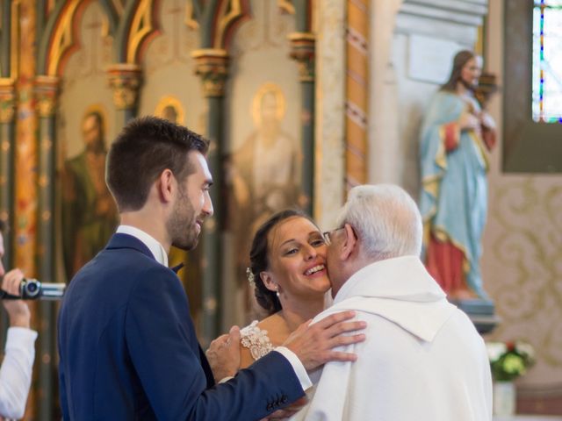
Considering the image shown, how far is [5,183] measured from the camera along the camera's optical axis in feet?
34.0

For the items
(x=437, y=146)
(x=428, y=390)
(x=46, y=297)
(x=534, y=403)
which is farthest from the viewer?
(x=534, y=403)

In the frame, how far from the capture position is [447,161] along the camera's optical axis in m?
8.20

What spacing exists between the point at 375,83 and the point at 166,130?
5.36m

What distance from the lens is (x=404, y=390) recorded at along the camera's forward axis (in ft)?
9.83

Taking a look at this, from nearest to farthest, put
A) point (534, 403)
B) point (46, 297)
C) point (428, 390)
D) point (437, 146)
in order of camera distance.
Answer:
1. point (428, 390)
2. point (46, 297)
3. point (437, 146)
4. point (534, 403)

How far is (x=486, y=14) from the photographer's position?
381 inches

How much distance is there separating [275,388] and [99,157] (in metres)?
7.62

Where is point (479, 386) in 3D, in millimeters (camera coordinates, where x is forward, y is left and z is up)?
(3148, -520, -460)

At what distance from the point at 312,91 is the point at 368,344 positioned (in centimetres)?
619

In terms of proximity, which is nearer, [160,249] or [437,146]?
[160,249]

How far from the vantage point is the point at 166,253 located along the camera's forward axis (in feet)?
10.2

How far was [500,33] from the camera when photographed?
1009 cm

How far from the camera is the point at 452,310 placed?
317 centimetres

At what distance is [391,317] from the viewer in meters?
3.04

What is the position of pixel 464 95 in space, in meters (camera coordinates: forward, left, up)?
(8.32, -1.26, 0.80)

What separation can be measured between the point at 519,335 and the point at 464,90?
257 centimetres

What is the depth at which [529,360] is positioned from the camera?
943 cm

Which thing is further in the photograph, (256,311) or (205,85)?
(205,85)

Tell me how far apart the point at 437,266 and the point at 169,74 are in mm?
3070

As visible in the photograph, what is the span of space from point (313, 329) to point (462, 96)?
5.47 meters

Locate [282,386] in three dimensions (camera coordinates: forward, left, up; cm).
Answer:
(298, 0, -44)

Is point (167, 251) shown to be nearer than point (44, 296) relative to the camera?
Yes
